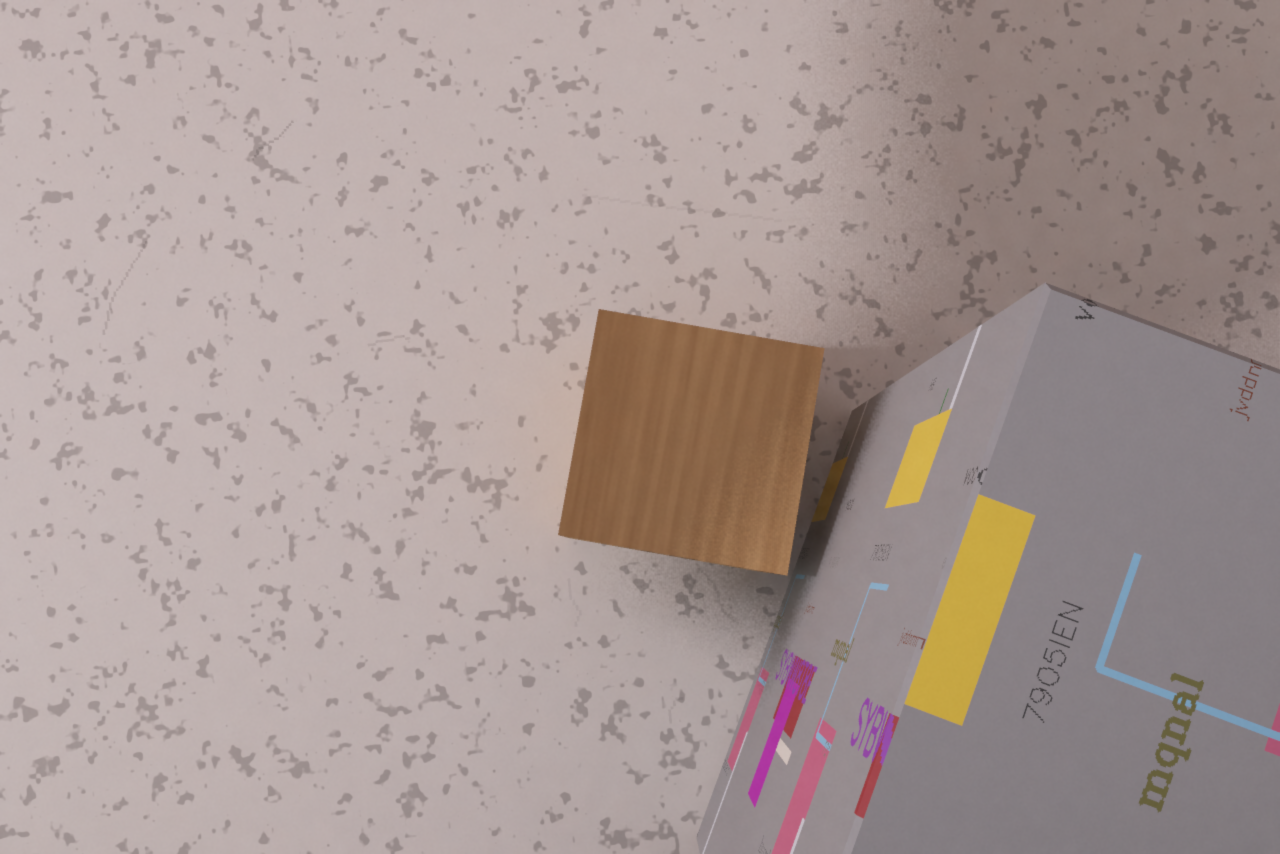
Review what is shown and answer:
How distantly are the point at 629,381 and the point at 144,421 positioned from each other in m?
0.12

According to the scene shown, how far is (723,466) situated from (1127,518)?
116 millimetres

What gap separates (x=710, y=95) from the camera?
1.080ft

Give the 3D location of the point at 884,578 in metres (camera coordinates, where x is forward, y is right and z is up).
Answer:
(0.203, 0.036, -0.022)

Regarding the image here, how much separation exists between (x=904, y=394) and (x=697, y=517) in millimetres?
50

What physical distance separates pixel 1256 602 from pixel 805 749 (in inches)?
2.95

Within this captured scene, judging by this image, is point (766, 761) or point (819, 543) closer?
point (766, 761)

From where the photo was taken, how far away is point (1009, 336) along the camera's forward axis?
0.18m

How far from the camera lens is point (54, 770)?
12.35 inches

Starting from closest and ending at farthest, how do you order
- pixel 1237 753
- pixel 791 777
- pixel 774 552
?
pixel 1237 753, pixel 791 777, pixel 774 552

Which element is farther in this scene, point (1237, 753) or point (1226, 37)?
point (1226, 37)

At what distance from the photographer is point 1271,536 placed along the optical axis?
16.7cm

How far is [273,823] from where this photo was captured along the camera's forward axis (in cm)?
31.3

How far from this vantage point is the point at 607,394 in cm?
27.6

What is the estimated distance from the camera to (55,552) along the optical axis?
1.044ft

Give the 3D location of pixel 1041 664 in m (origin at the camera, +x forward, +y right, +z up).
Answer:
(0.165, 0.048, -0.029)

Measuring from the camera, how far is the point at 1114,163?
328mm
